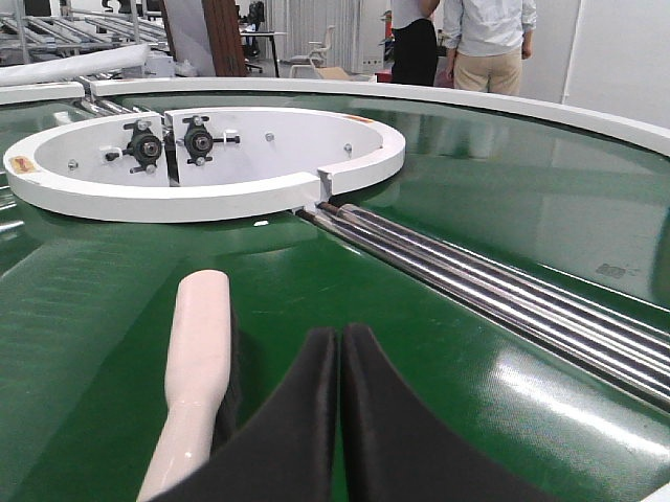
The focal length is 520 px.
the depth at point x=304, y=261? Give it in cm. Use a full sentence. The camera sees point x=304, y=261 at a depth of 54.2 cm.
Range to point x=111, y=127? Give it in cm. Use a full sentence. The range from the camera to point x=111, y=127 is 97.7 cm.
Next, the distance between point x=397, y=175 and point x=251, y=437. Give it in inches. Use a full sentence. Point x=397, y=175 and point x=251, y=437 are 30.9 in apart.
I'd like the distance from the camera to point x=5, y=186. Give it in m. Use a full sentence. Point x=5, y=186 has a depth from the camera of 0.736 m.
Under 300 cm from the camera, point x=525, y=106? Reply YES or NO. YES
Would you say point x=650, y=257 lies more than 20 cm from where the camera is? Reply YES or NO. YES
